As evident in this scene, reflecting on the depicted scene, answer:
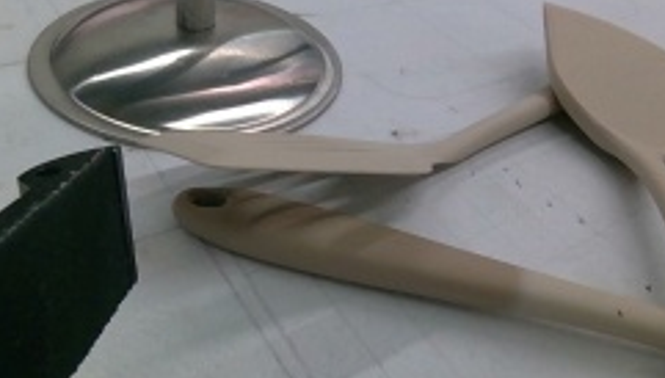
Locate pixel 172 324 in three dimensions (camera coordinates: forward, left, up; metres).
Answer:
(0.189, 0.049, -0.041)

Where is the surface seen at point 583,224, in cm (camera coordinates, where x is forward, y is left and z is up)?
(24.8, -10.5, -1.5)

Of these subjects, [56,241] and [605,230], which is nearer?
[56,241]

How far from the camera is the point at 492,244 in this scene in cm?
23.2

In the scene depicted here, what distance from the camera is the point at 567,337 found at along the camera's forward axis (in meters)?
0.204

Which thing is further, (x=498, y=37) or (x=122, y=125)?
(x=498, y=37)

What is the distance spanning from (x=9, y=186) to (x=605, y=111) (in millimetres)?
261

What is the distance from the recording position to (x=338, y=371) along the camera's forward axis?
184 millimetres

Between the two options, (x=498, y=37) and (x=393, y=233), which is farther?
(x=498, y=37)

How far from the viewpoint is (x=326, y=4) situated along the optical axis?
36.9 cm

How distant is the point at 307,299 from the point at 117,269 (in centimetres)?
12.1

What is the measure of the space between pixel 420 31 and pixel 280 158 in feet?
0.672

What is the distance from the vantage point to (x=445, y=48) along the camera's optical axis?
1.140ft

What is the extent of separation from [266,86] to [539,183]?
0.432 ft

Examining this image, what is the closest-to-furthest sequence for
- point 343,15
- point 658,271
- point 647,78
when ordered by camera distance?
point 658,271 → point 647,78 → point 343,15

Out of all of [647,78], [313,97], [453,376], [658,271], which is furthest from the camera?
[647,78]

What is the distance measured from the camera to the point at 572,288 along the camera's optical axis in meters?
0.199

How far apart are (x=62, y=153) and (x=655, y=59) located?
1.019ft

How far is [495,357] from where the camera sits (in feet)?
0.639

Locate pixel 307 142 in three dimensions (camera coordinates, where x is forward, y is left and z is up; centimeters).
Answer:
(22.6, 0.9, 1.8)

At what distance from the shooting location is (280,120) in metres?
0.265

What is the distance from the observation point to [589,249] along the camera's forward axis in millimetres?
237
